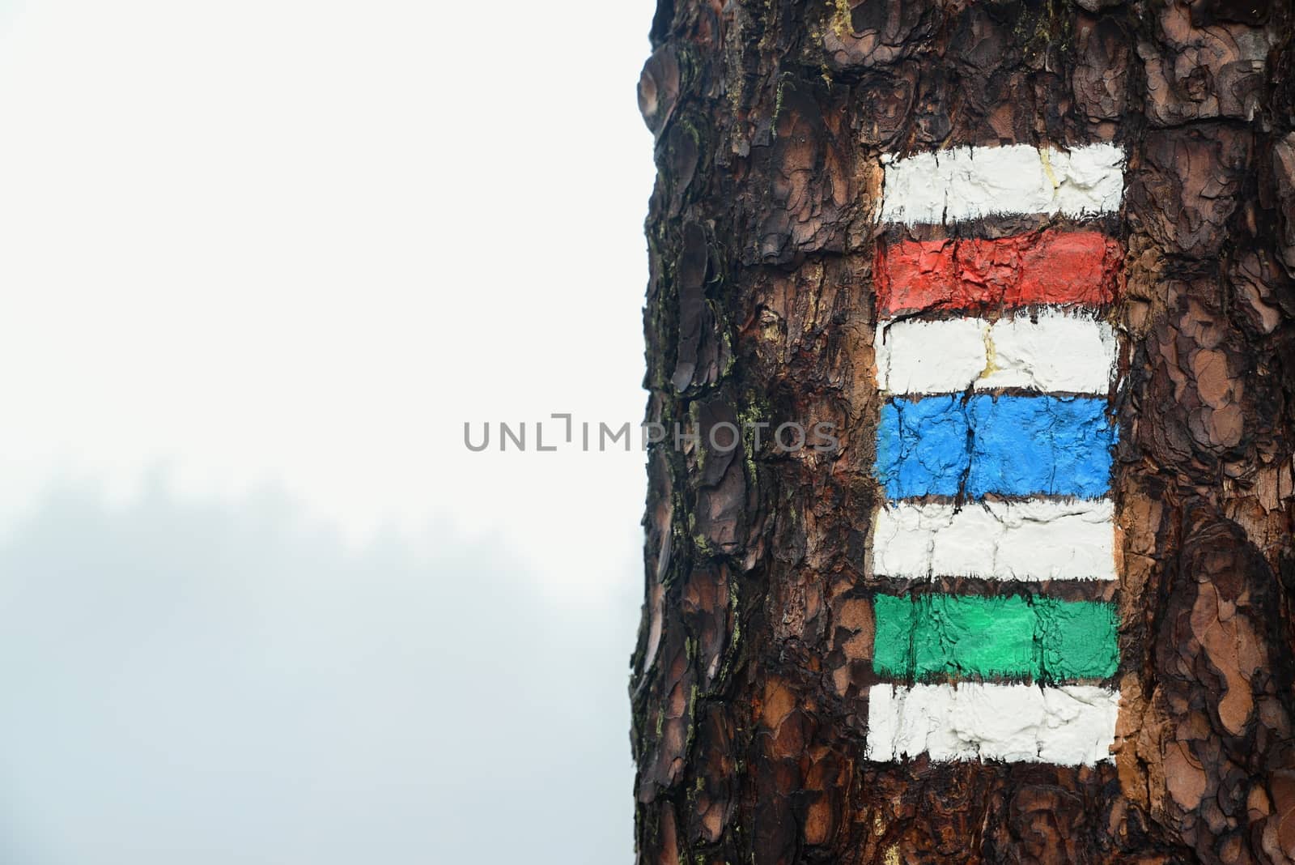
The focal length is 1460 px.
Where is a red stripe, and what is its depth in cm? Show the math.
Location: (997, 270)
Edge pixels: (878, 279), (1119, 263)
Size in the image = √((1119 − 878)² + (279 − 263)²) = 242 px
Actual size ≈ 9.7 cm
Distance from the camera = focal length × actual size / size in the image = 1460 × 9.7 / 242 = 58.5 cm
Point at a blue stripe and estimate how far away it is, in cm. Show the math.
Location: (996, 445)
Edge pixels: (877, 445), (1113, 443)
Size in the image = √((1113 − 877)² + (445 − 443)²) = 236 px
Actual size ≈ 9.5 cm
Distance from the camera = focal length × actual size / size in the image = 1460 × 9.5 / 236 = 58.8 cm
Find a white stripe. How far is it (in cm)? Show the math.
Location: (992, 722)
Edge pixels: (868, 722), (1114, 724)
Size in the image = √((1114 − 868)² + (724 − 722)²) = 246 px
Actual size ≈ 9.9 cm
Distance from the camera = focal length × actual size / size in the image = 1460 × 9.9 / 246 = 58.8 cm
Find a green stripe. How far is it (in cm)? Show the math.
Location: (995, 639)
Edge pixels: (878, 636), (1117, 641)
Size in the image = √((1117 − 878)² + (641 − 636)²) = 239 px
Actual size ≈ 9.6 cm
Distance from the camera = focal length × actual size / size in the image = 1460 × 9.6 / 239 = 58.6 cm
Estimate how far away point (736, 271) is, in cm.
61.6
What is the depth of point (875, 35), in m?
0.591
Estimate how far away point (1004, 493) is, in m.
0.588
